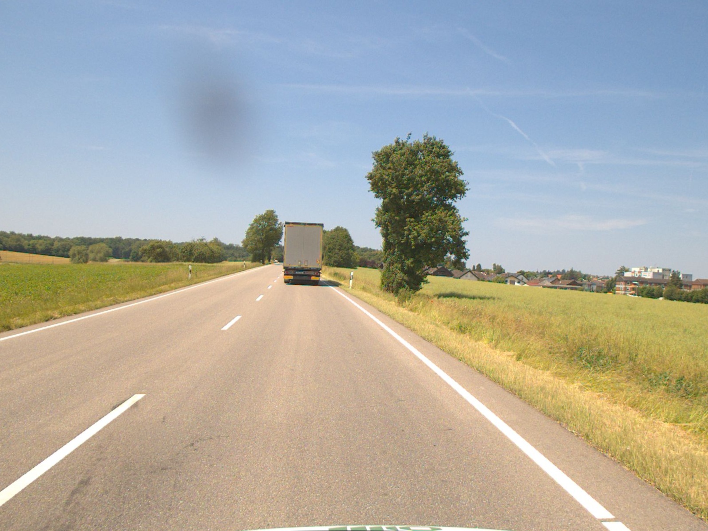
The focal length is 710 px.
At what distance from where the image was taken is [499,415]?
7322 mm

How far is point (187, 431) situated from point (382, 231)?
1519 inches

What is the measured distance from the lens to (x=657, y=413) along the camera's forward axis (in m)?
9.26

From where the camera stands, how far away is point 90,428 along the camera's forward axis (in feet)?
21.5

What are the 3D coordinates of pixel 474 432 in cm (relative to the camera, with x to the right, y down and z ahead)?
(111, 147, 660)

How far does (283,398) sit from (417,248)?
35.1 metres

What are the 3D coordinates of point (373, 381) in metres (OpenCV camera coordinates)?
(0.26, 1.45, 9.40)

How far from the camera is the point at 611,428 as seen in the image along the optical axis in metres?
6.70

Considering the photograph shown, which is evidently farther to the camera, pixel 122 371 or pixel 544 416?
pixel 122 371

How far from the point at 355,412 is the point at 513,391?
7.65ft

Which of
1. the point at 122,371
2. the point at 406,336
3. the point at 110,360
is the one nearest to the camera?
the point at 122,371

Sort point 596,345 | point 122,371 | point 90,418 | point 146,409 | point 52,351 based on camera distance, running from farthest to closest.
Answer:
1. point 596,345
2. point 52,351
3. point 122,371
4. point 146,409
5. point 90,418

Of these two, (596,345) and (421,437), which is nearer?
(421,437)

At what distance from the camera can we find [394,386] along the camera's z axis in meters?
9.03

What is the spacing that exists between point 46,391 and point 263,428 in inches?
127

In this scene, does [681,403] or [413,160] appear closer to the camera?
[681,403]

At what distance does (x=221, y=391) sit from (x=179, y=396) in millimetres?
506

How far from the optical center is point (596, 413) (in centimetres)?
722

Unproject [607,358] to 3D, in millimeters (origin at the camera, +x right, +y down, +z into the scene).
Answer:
(5660, 1983, 16027)

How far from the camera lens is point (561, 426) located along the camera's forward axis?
6.91 meters

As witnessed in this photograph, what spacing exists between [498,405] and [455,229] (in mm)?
34453

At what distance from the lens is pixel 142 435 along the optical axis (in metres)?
6.32

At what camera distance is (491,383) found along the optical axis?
9.31 meters
